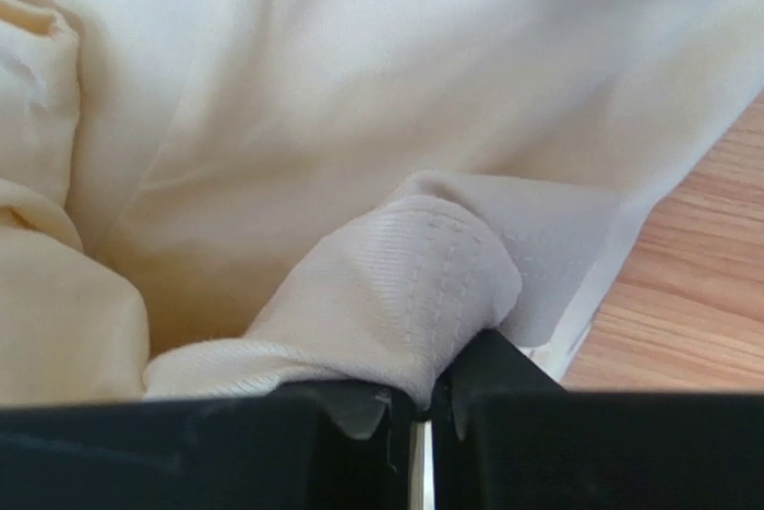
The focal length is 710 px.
the fabric seen at (151, 25) depth value ... 169 mm.
the fabric seen at (151, 25) lateral displacement ... Left by 67 mm.
